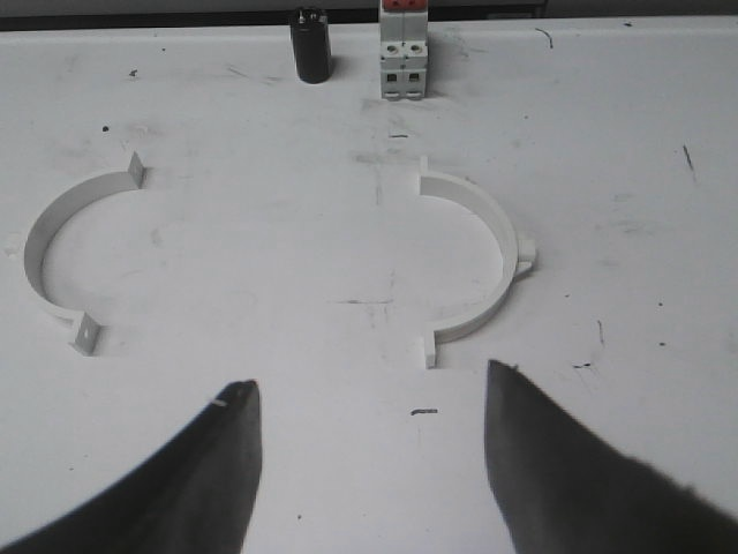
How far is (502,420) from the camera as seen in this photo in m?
0.103

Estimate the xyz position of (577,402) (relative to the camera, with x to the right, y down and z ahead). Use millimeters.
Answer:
(121, 79, 327)

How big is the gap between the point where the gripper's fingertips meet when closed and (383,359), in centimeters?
23.1

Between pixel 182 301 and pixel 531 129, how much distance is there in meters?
0.284

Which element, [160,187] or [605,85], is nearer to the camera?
[160,187]

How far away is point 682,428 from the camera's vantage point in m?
0.316

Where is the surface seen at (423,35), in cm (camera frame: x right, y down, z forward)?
(4.3, -16.8, 42.1)

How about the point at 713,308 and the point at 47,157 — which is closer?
the point at 713,308

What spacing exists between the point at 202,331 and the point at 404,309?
129mm

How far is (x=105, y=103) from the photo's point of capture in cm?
47.2

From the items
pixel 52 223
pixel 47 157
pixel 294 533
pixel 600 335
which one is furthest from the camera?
pixel 47 157

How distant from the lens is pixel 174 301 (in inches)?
14.69

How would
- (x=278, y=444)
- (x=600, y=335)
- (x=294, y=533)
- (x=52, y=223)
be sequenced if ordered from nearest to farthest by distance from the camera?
(x=294, y=533) → (x=278, y=444) → (x=600, y=335) → (x=52, y=223)

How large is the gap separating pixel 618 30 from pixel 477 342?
317mm

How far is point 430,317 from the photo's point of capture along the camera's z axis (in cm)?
35.9

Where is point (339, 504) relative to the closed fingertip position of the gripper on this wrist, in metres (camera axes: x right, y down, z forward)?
(-0.017, 0.097, 0.189)

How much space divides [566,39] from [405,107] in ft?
0.513

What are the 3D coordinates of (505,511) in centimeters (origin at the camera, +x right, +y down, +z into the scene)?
(2.6, 4.6, 10.5)

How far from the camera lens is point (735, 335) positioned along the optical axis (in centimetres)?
34.3

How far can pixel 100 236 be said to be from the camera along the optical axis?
403mm

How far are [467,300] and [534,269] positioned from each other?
0.165ft

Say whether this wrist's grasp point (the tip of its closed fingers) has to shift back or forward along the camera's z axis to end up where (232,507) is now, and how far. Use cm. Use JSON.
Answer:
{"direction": "back", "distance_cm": 2.3}

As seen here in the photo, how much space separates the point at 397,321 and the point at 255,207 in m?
0.136

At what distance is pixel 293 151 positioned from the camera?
43.5cm

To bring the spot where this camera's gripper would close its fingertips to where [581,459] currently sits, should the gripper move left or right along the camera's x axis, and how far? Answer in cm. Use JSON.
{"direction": "right", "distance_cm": 2.7}

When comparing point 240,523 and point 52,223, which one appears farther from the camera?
point 52,223

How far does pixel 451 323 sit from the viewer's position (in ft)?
1.100
